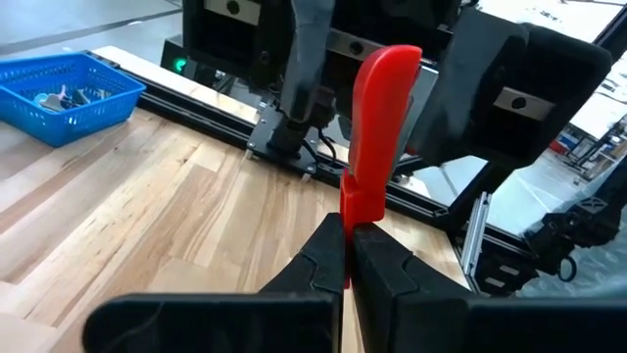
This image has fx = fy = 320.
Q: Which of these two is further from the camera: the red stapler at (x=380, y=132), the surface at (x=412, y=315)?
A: The red stapler at (x=380, y=132), it's more distant.
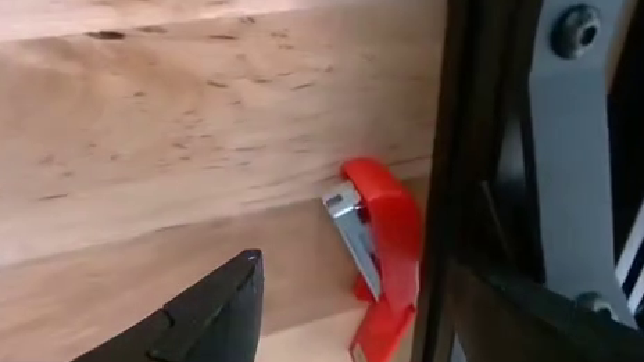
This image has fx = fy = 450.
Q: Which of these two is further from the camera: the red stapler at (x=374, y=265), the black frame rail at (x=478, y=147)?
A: The red stapler, it's more distant.
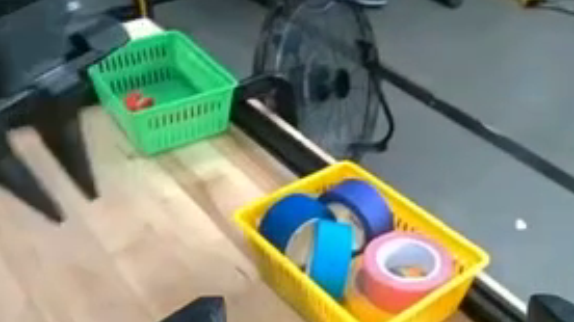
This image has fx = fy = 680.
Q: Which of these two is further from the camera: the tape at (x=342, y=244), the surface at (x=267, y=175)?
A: The surface at (x=267, y=175), it's more distant.
